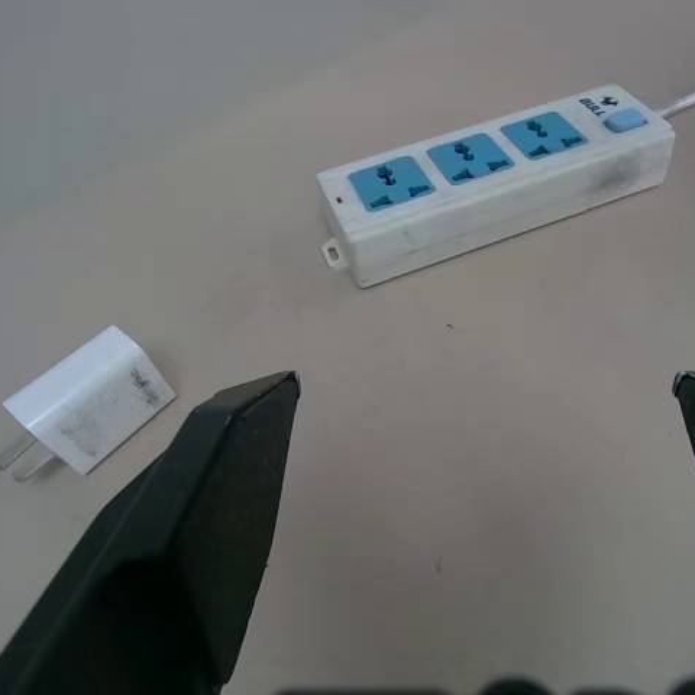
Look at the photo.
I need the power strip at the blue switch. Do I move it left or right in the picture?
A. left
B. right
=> B
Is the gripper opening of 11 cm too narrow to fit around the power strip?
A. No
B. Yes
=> A
